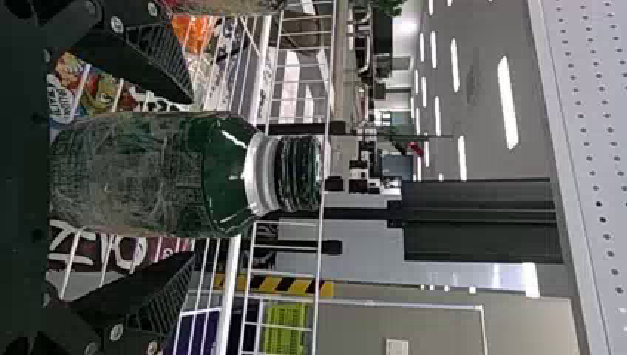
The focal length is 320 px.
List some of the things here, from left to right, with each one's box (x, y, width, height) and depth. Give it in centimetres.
1. colorful snack package: [47, 53, 93, 73]; 37.5 cm
2. maroon package: [49, 220, 142, 54]; 34.9 cm
3. orange snack package: [172, 15, 41, 40]; 45.6 cm
4. lime green plastic basket: [263, 303, 43, 52]; 158.0 cm
5. white perforated metal shelf: [528, 0, 99, 355]; 36.5 cm

